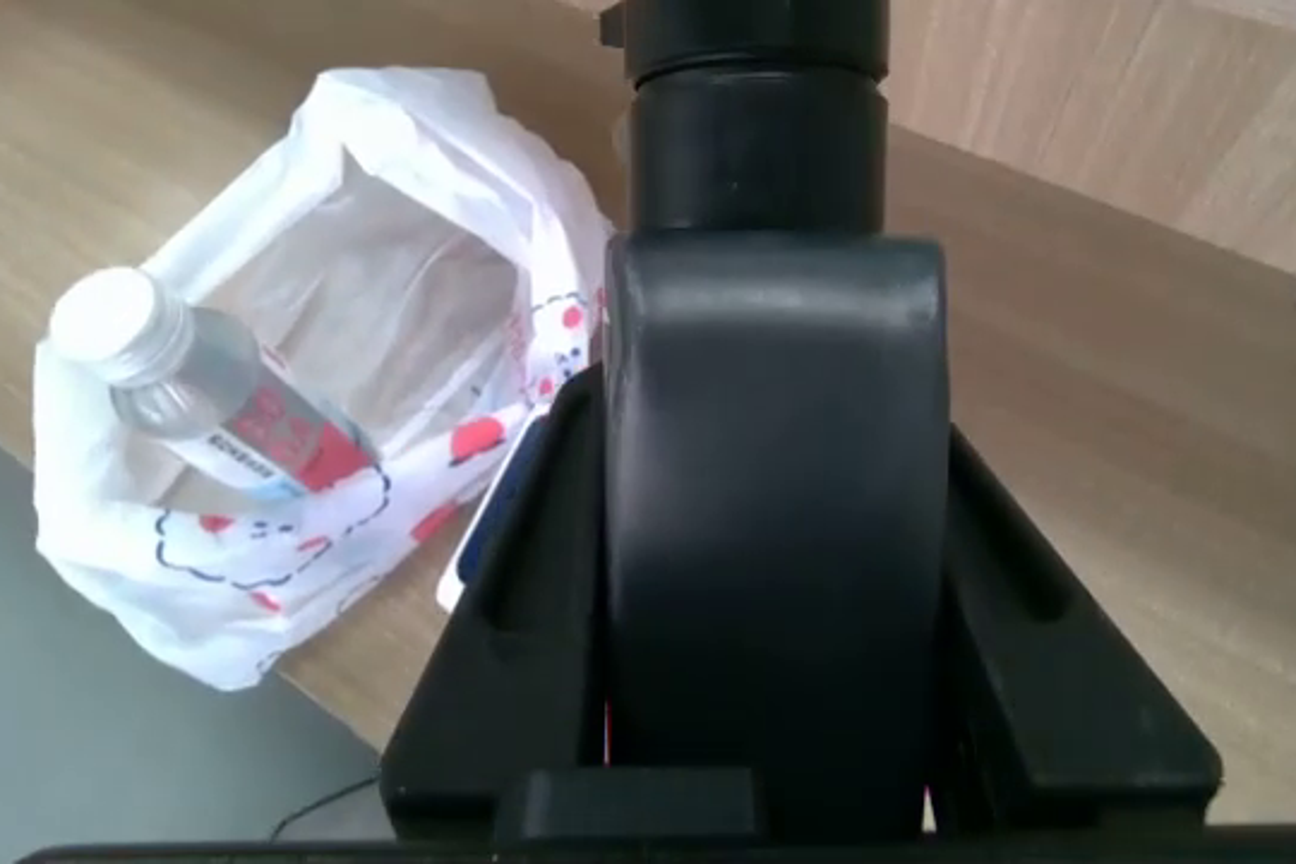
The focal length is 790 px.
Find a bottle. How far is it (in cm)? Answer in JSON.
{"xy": [207, 397], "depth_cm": 29.5}
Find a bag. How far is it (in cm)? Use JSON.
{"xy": [399, 243], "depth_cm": 50.0}
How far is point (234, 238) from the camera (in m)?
0.469
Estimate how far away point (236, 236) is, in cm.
47.0
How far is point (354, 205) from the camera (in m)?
0.490
